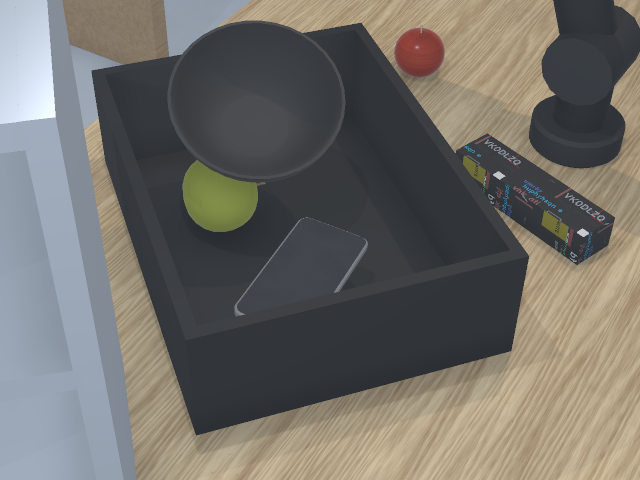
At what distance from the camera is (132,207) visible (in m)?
1.03

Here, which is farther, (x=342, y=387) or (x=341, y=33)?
(x=341, y=33)

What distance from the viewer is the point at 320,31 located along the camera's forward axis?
1.19 meters

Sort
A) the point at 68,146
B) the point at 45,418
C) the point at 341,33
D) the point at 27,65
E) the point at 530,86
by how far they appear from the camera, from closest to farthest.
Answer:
1. the point at 27,65
2. the point at 68,146
3. the point at 45,418
4. the point at 341,33
5. the point at 530,86

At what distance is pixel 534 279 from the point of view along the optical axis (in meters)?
1.08

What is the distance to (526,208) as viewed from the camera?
112.0cm

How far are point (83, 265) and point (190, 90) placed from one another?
0.59 metres

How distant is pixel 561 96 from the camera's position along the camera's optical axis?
1170 millimetres

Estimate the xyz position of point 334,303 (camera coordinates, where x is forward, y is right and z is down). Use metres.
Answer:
(0.885, 0.012, 0.051)

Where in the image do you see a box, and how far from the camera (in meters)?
(537, 199), 1.110 meters

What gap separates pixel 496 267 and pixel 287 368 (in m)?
0.20

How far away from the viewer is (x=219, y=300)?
105.0 centimetres

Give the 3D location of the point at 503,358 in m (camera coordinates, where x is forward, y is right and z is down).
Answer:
(1.002, 0.169, 0.109)

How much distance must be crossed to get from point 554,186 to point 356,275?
0.754 ft

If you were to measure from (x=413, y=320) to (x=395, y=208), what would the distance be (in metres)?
0.24

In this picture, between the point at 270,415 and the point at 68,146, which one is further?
the point at 270,415

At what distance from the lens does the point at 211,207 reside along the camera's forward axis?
1072 millimetres

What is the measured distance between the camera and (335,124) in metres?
1.06
